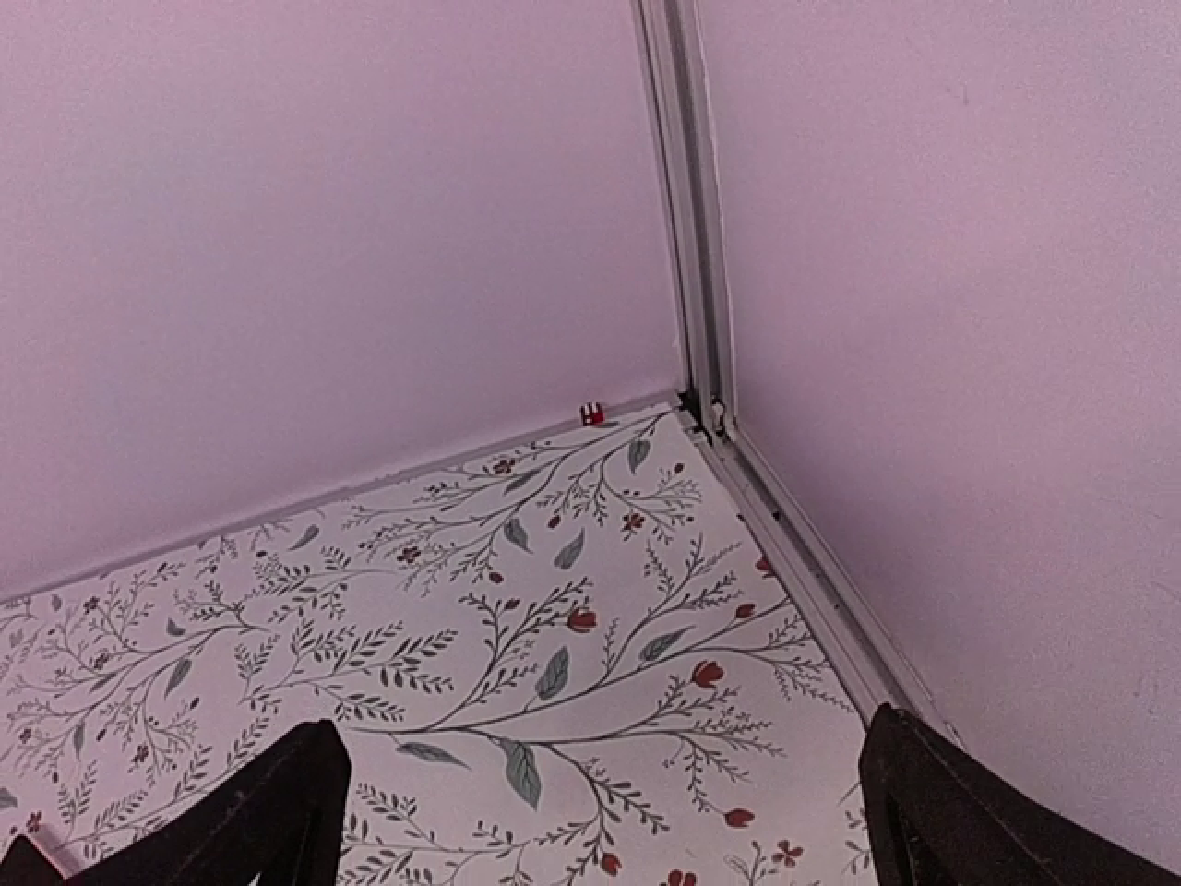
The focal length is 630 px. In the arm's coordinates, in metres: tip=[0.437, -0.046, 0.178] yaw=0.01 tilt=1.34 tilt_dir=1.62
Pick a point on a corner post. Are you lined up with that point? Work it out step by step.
Corner post: pixel (689, 222)
Where the gripper would land, going straight down: below the image
Gap right in the image ≈ 0.057 m
Gap up in the image ≈ 0.358 m
Image right, in the arm's axes = (cos(yaw), sin(yaw)) = (cos(0.01), sin(0.01)) = (1.000, 0.010)
Image up, in the arm's axes = (-sin(yaw), cos(yaw)) = (-0.010, 1.000)
Move = gap right × image right + gap up × image up = 0.057 × (1.000, 0.010) + 0.358 × (-0.010, 1.000) = (0.053, 0.359) m
Goal = tip + move = (0.437, -0.046) + (0.053, 0.359) = (0.490, 0.313) m
Length of the move = √(0.053² + 0.359²) = 0.363 m
Lined up (within 0.02 m)? 0.363 ≥ 0.02, so no
